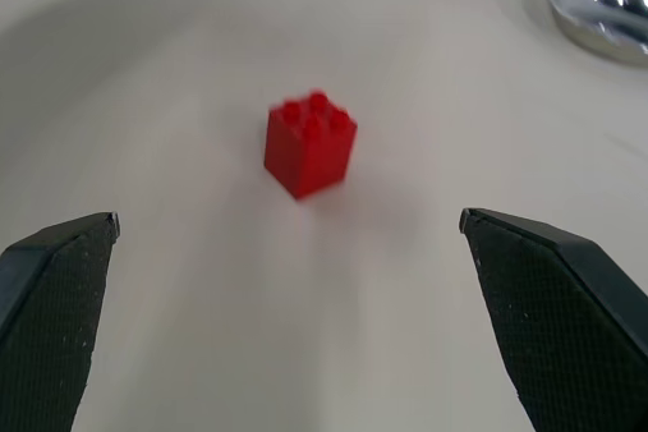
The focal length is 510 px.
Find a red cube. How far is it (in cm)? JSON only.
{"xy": [311, 134], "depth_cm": 23.0}
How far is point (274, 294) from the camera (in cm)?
21.1
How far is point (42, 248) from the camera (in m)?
0.075
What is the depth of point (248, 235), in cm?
23.4
